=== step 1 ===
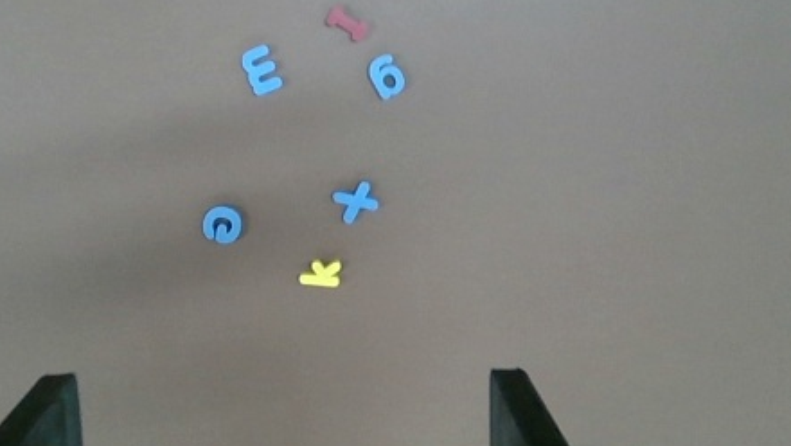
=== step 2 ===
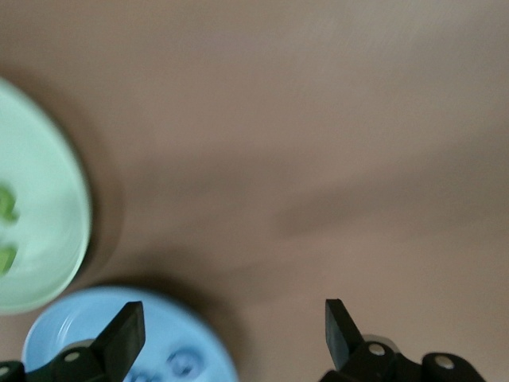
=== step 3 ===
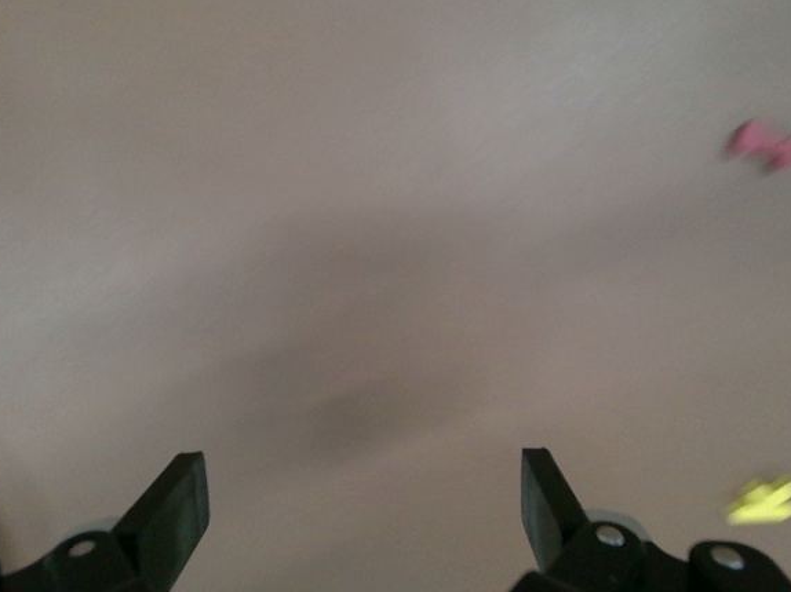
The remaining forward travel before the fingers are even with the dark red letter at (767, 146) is 0.135 m.
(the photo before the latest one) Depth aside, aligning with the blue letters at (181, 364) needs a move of 0.058 m left and 0.116 m down.
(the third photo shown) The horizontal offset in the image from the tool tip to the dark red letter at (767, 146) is 0.211 m right.
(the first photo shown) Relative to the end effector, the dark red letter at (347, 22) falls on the right.
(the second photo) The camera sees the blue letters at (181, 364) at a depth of 0.287 m.
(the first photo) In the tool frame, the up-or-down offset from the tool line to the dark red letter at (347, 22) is 0.098 m up.
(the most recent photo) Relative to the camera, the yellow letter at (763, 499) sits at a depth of 0.319 m.
